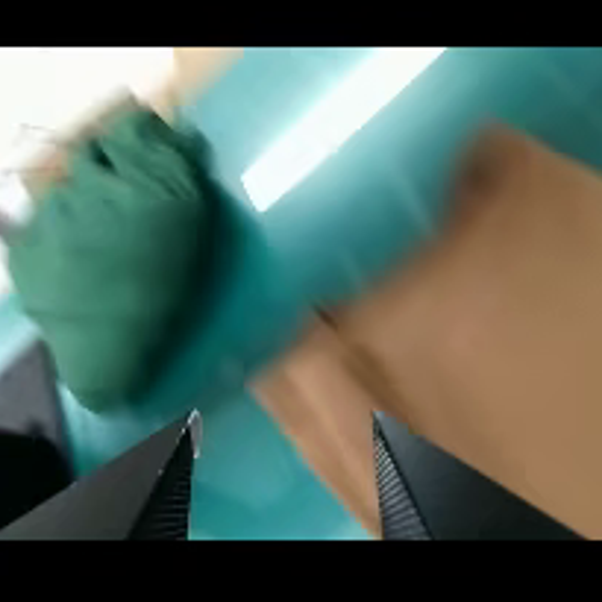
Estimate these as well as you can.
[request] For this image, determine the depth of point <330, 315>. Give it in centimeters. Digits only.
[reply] 39.2
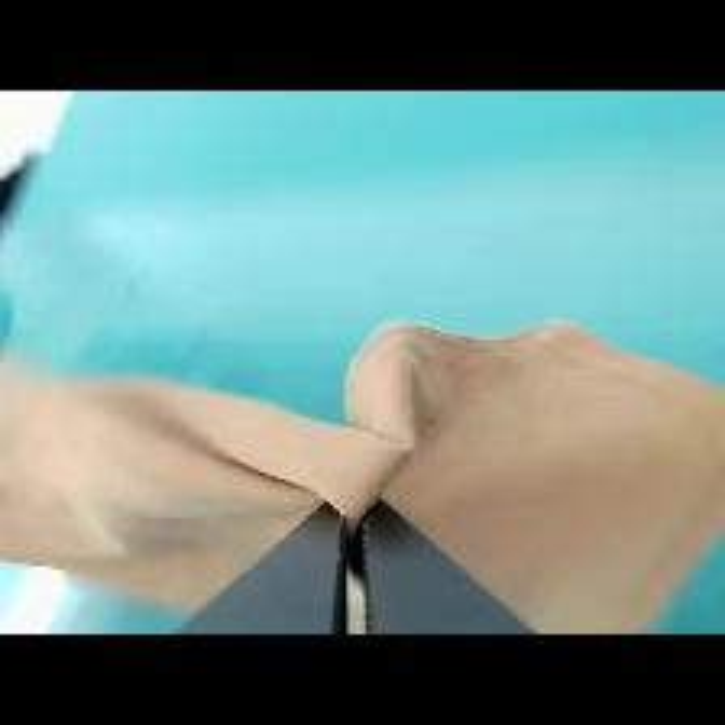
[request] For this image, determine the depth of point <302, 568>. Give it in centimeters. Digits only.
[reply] 12.6
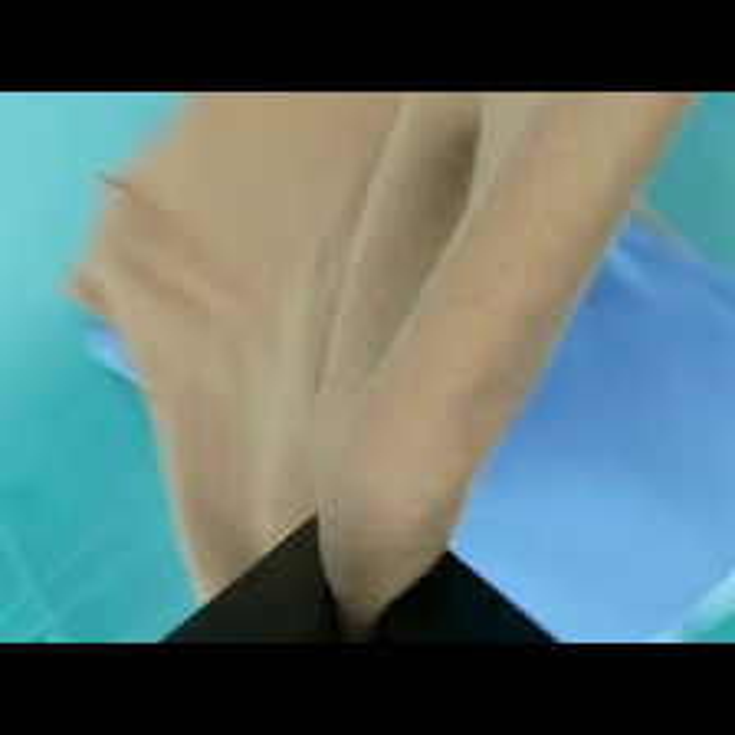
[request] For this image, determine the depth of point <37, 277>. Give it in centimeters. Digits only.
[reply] 47.2
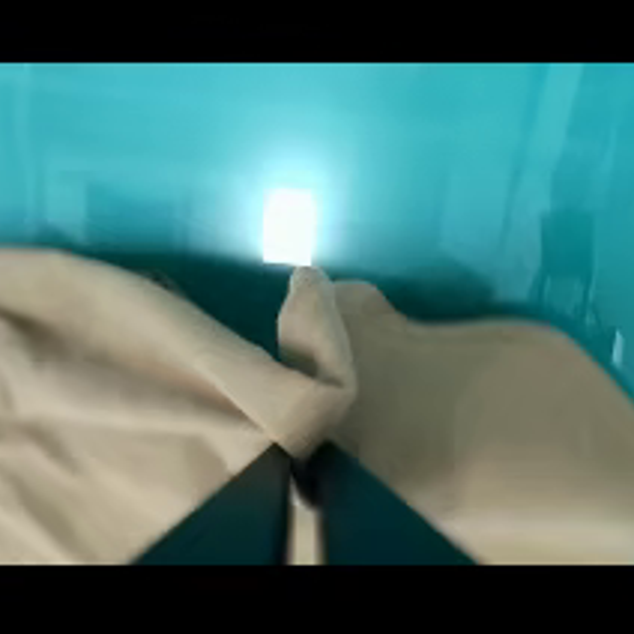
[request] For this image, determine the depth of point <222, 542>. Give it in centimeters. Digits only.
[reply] 10.8
